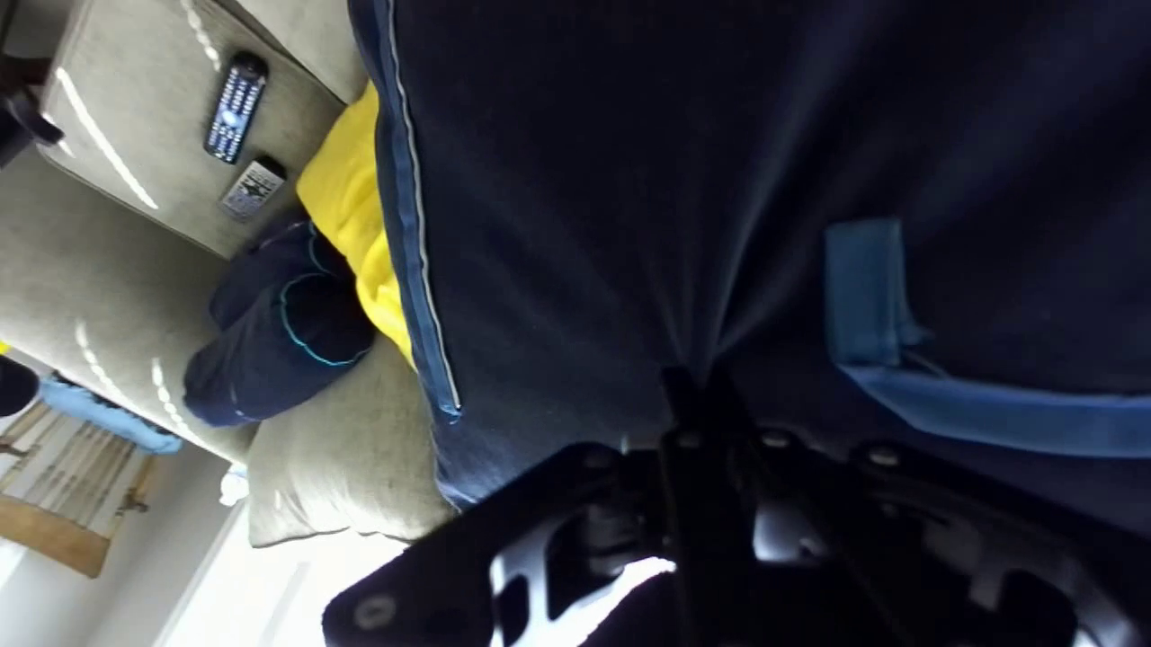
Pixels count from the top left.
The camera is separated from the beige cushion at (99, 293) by 120.1cm.
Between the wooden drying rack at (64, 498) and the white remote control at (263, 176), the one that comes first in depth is the white remote control.
